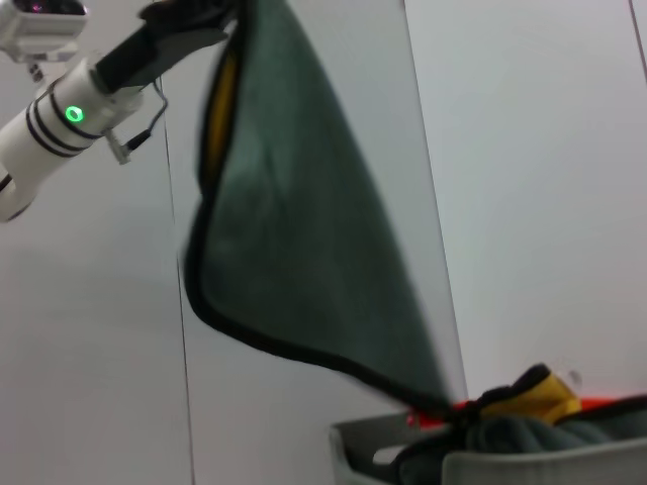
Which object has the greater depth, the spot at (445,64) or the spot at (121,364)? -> The spot at (445,64)
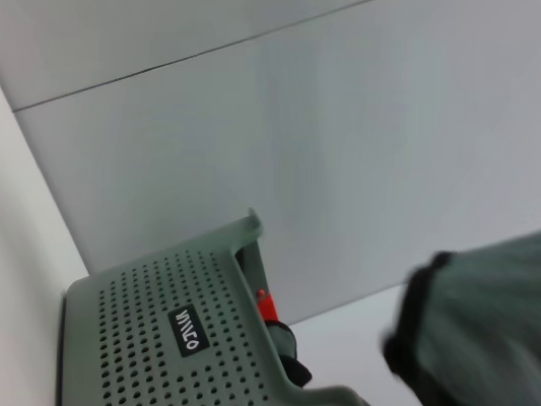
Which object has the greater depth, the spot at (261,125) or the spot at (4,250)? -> The spot at (261,125)
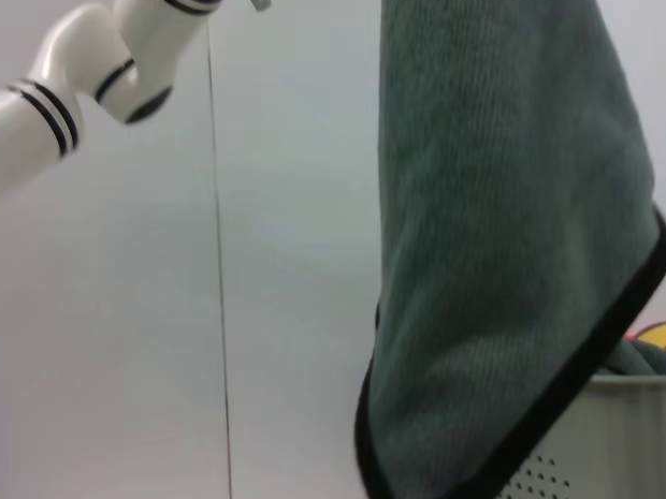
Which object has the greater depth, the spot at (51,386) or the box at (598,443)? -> The spot at (51,386)
